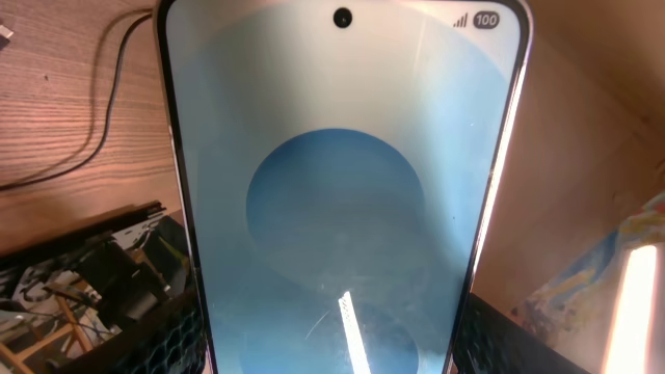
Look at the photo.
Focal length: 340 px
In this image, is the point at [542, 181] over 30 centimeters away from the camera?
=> Yep
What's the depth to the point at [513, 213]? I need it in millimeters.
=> It's about 838 millimeters away.
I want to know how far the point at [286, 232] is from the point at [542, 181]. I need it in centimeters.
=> Estimated: 89.3 centimeters.
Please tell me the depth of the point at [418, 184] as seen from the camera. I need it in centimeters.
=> 7.7 centimeters or so.
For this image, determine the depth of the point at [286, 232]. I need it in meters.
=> Its depth is about 0.081 meters.
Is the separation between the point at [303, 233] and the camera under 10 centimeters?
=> Yep
